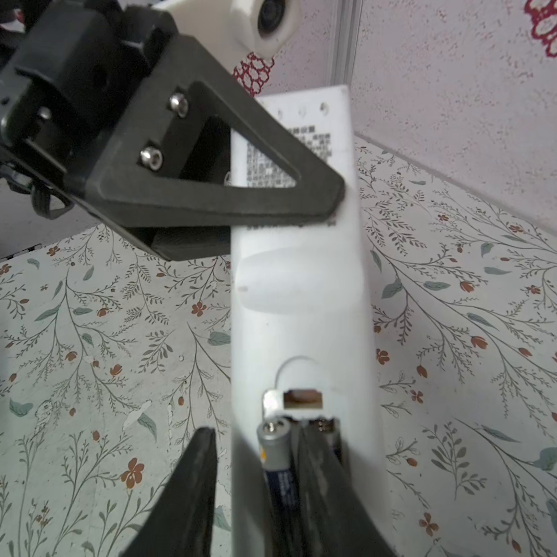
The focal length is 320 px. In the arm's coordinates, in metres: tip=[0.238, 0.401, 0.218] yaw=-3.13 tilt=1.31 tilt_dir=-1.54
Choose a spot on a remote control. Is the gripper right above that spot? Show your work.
Remote control: at (299, 290)
Going straight down, the gripper lands at: (255, 445)
Gap right in the picture ≈ 0.016 m
Gap up in the picture ≈ 0.037 m
Picture right, in the arm's axes = (cos(yaw), sin(yaw)) = (cos(-3.13), sin(-3.13)) = (-1.000, -0.012)
Picture up, in the arm's axes = (-sin(yaw), cos(yaw)) = (0.012, -1.000)
Move = gap right × picture right + gap up × picture up = 0.016 × (-1.000, -0.012) + 0.037 × (0.012, -1.000) = (-0.016, -0.037) m
New position = tip + move = (0.238, 0.401) + (-0.016, -0.037) = (0.222, 0.364) m
Length of the move = √((-0.016)² + (-0.037)²) = 0.040 m
Lined up (within 0.02 m)? 0.040 ≥ 0.02, so no
